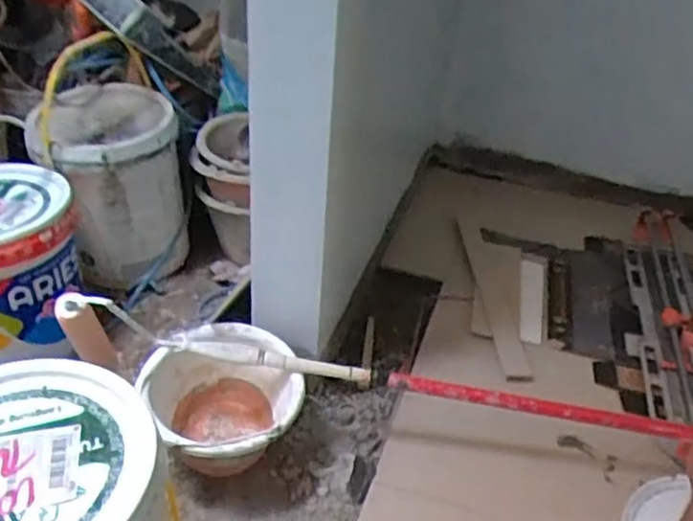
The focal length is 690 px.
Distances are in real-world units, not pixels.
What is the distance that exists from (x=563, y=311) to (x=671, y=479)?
0.429m

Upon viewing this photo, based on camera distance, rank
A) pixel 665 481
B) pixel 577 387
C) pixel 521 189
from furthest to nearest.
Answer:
pixel 521 189 → pixel 577 387 → pixel 665 481

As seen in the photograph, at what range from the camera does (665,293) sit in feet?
5.039

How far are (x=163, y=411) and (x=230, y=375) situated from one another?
0.395ft

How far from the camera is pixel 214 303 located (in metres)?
1.456

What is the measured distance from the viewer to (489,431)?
1195mm

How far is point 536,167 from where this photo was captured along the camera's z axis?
1826mm

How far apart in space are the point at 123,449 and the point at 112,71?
95.5 cm

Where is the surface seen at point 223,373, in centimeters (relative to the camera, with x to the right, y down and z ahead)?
(-20.4, 18.6, 114.0)

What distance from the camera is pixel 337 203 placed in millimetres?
2124

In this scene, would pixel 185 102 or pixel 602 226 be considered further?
pixel 602 226

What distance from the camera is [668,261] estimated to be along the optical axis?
1613mm

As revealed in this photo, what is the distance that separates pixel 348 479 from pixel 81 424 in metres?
0.507

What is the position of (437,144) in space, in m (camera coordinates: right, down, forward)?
(0.245, -0.311, 1.841)

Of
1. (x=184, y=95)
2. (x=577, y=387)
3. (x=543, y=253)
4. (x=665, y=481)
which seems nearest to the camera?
(x=665, y=481)

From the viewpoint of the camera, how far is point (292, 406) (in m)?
1.034

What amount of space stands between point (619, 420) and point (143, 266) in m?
1.001

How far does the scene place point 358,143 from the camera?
1.834 metres

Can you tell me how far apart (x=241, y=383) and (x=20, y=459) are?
0.489 meters

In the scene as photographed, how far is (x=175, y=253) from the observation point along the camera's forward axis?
152.7cm

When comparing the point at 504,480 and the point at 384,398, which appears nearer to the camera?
the point at 504,480

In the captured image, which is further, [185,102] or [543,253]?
[543,253]

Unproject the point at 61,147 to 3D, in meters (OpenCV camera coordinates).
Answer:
(-0.517, -0.204, 1.249)
